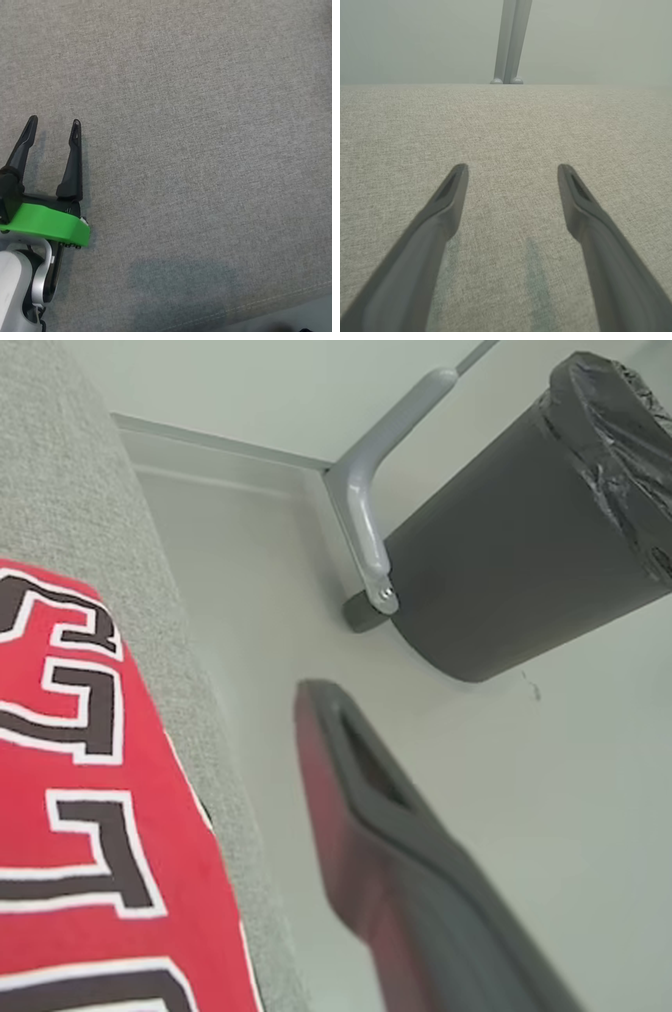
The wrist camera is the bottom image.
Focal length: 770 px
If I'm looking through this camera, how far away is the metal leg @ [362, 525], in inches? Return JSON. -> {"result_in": 38.4}
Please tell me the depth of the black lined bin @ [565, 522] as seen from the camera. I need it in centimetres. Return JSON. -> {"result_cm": 86.4}
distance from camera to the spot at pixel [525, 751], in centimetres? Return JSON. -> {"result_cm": 114.3}
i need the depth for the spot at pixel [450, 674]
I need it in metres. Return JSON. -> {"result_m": 1.101}
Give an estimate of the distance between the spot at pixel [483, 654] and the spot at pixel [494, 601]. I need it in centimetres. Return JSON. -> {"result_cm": 9.9}
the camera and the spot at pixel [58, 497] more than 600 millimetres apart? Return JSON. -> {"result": false}
